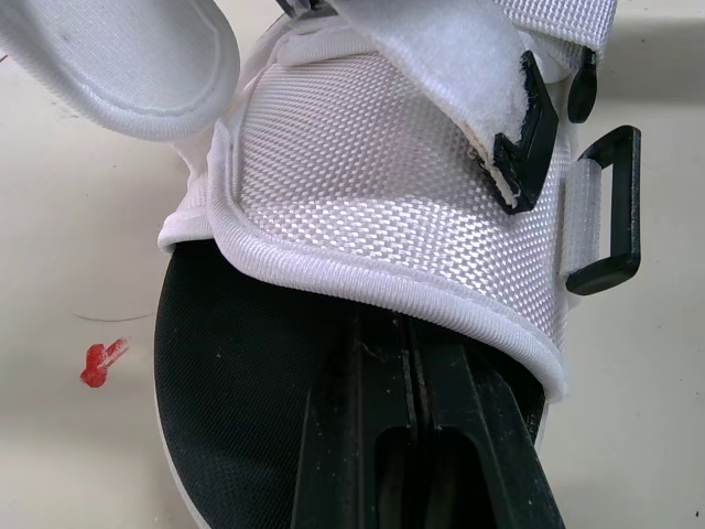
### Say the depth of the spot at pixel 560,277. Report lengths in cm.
Approx. 9.0 centimeters.

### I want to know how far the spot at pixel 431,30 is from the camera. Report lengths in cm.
Approx. 7.0 centimeters.

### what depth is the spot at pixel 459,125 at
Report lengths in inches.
Approx. 2.9 inches.

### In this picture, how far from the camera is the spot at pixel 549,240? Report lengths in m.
Approx. 0.088 meters.

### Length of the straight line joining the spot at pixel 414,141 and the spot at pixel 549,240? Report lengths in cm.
Approx. 3.6 centimeters.

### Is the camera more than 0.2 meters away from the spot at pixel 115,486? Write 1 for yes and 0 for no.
0

